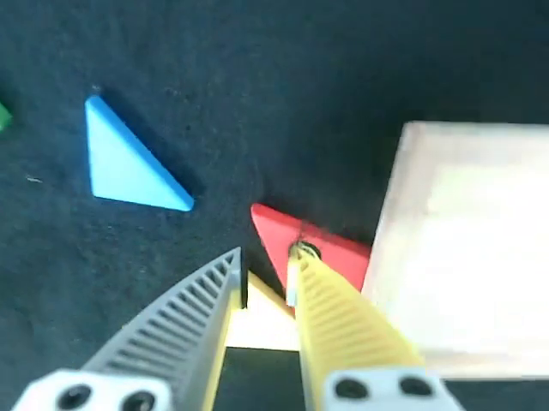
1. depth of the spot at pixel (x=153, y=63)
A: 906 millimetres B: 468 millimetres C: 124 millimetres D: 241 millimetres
C
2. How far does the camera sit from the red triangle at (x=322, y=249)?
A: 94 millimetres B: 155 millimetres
B
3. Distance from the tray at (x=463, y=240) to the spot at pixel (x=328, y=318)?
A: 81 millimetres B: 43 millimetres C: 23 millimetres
A
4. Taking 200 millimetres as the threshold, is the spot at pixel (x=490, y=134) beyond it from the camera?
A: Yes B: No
B
